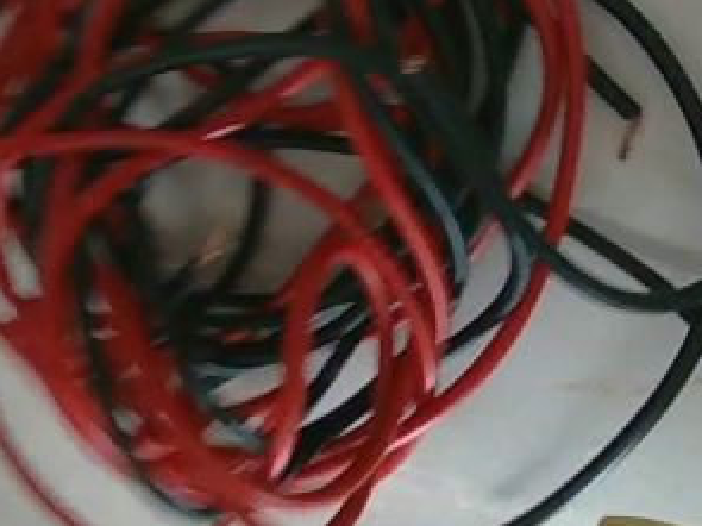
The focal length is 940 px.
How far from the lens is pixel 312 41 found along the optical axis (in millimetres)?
134

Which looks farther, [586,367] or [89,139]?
[586,367]

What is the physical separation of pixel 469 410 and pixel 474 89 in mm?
60

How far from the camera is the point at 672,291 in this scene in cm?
15.4

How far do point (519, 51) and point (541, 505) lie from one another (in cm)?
8.0

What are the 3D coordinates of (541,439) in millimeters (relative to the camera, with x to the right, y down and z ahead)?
(34, 32, 175)

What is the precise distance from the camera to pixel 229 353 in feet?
0.583

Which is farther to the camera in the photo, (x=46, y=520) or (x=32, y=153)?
(x=46, y=520)

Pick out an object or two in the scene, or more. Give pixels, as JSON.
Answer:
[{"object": "red cable", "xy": [15, 167]}]

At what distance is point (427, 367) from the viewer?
0.150 meters

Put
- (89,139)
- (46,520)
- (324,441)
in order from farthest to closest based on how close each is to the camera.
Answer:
(46,520) → (324,441) → (89,139)

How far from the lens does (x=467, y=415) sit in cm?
17.8

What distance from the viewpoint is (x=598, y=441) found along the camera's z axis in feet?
0.564

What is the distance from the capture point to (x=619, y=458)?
0.166 m

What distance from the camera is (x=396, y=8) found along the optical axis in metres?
0.148

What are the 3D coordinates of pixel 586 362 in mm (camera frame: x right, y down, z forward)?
(41, 17, 170)

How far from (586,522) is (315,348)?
5.8 cm

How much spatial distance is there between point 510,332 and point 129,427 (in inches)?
2.81
